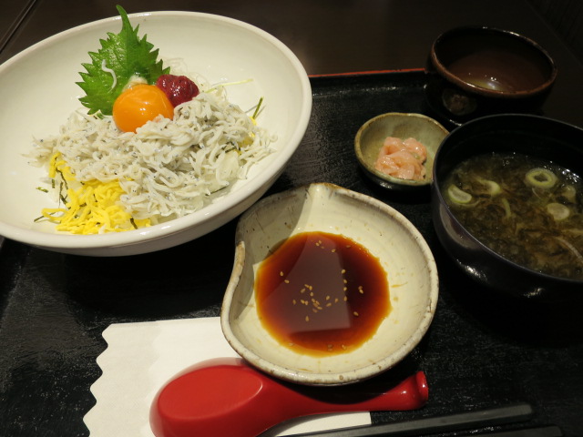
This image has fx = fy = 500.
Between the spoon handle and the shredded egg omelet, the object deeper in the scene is the shredded egg omelet.
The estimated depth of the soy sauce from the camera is 31.3 cm.
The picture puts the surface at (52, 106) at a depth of 37.8 cm.
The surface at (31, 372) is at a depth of 28.2 cm.
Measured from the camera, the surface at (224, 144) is 33.8 cm away.
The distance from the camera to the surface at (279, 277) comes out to 32.0 cm.
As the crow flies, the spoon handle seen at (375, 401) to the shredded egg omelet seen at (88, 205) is 20.8 cm.
